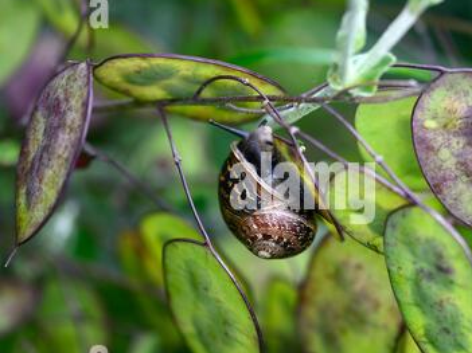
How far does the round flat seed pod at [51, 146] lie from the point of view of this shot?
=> Approx. 34.2 centimeters
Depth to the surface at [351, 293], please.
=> Approx. 40.8 centimeters
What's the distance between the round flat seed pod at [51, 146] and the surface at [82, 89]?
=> Approx. 1.8 centimeters
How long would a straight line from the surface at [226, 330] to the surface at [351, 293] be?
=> Approx. 5.2 centimeters
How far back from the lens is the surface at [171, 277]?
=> Approx. 38.3 centimeters
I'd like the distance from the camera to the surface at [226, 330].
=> Approx. 37.0 centimeters
